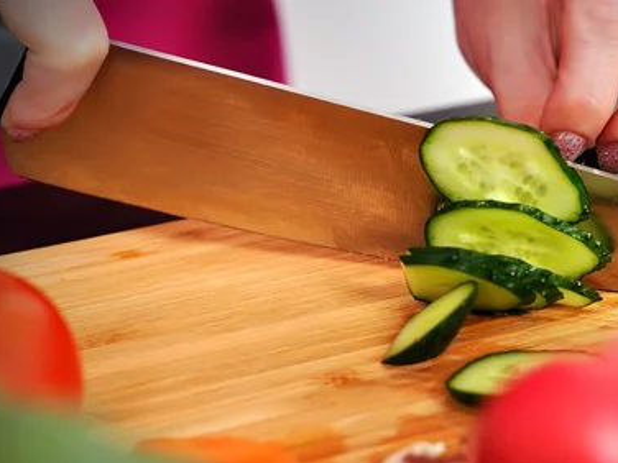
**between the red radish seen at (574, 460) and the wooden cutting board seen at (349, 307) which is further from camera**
The wooden cutting board.

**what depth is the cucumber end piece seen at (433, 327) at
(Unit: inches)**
17.8 inches.

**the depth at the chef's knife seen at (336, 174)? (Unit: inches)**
19.8 inches.

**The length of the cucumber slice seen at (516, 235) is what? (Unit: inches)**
1.8 inches.

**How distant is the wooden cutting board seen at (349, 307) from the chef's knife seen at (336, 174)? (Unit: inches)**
1.5 inches.

